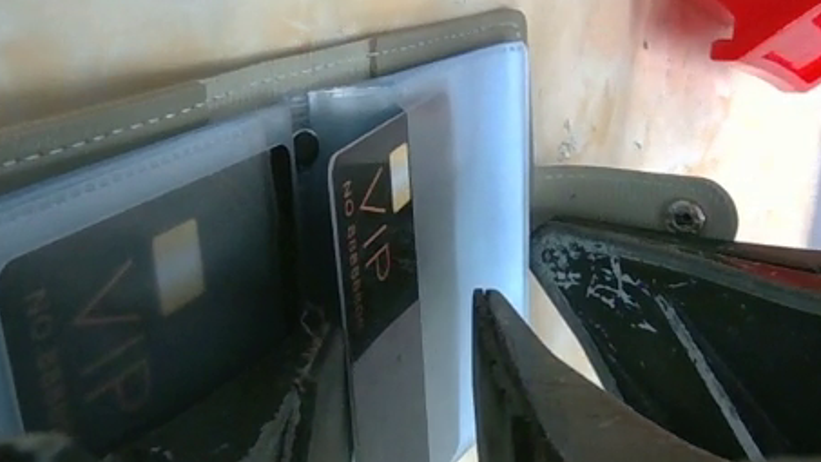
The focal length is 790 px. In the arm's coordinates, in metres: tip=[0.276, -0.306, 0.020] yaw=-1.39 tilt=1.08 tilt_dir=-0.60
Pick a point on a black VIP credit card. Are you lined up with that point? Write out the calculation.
Black VIP credit card: pixel (149, 305)
Going straight down, the gripper lands at: (405, 307)
Gap right in the picture ≈ -0.055 m
Gap up in the picture ≈ 0.014 m
Picture right, in the arm's axes = (cos(yaw), sin(yaw)) = (cos(-1.39), sin(-1.39)) = (0.180, -0.984)
Picture up, in the arm's axes = (-sin(yaw), cos(yaw)) = (0.984, 0.180)
Move = gap right × picture right + gap up × picture up = -0.055 × (0.180, -0.984) + 0.014 × (0.984, 0.180) = (0.004, 0.057) m
Goal = tip + move = (0.276, -0.306) + (0.004, 0.057) = (0.280, -0.249) m
Length of the move = √(0.004² + 0.057²) = 0.057 m
Lined up (within 0.02 m)? 0.057 ≥ 0.02, so no
